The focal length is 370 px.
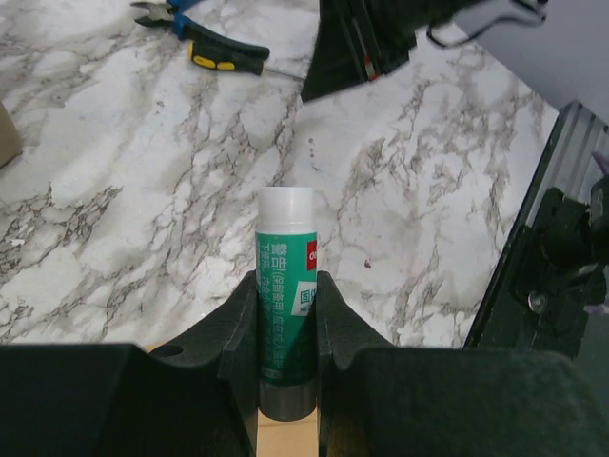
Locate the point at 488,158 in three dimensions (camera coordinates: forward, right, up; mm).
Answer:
(525, 256, 106)

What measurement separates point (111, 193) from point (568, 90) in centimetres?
71.1

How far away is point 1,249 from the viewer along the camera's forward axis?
0.301m

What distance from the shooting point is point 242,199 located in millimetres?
384

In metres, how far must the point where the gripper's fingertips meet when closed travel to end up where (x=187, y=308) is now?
0.214

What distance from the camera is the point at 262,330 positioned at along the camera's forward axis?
0.116 meters

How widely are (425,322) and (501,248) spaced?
0.528ft

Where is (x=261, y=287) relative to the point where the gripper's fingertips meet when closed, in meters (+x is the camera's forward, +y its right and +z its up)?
(-0.035, -0.008, 0.002)

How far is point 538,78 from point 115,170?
2.210ft

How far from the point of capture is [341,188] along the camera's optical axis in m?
0.427

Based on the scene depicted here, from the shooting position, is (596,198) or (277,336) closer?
(277,336)

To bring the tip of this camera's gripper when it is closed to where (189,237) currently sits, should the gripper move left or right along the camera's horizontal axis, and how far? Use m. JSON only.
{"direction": "left", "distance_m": 0.105}

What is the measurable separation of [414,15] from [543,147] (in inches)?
16.71

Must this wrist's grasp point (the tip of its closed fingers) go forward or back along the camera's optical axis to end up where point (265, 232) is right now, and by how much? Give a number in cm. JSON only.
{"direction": "back", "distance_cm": 3.8}

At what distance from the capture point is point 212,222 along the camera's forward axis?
0.365m

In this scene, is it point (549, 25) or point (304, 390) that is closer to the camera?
point (304, 390)

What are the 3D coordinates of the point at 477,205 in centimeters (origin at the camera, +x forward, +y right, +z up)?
(48.8, 22.3, 3.7)

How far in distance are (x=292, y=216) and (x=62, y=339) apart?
0.919 ft

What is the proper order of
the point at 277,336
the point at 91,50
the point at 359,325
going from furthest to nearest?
the point at 91,50 → the point at 277,336 → the point at 359,325

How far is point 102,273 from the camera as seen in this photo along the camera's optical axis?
31.9 cm

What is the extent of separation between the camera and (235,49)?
421 mm

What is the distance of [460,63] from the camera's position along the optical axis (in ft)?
1.894

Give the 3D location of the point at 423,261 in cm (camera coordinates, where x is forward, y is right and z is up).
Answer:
(43.1, 13.4, -3.3)

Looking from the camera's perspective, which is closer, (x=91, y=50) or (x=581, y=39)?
(x=91, y=50)

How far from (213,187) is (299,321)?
29.0 cm

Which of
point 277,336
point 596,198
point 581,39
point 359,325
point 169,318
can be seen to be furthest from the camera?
point 581,39

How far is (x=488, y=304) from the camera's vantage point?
439mm
